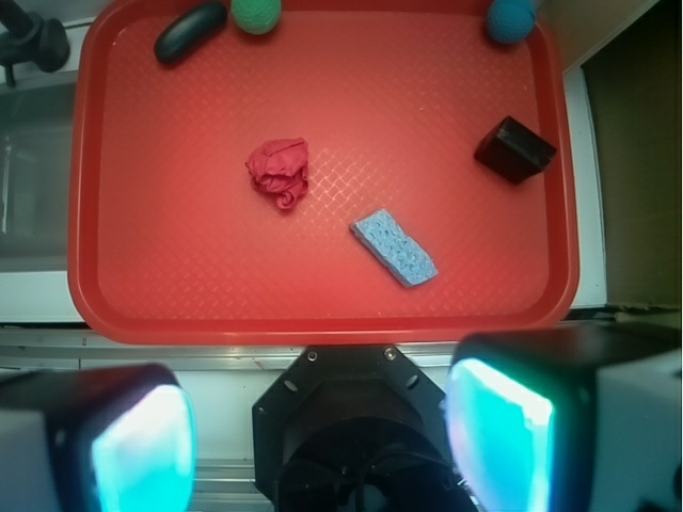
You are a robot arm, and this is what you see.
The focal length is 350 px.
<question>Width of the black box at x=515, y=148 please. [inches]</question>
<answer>1.9 inches</answer>
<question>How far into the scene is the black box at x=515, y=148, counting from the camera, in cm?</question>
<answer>25.4 centimeters</answer>
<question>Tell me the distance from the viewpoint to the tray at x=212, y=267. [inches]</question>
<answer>11.1 inches</answer>
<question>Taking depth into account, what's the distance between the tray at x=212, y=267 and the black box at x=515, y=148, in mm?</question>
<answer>249 millimeters</answer>
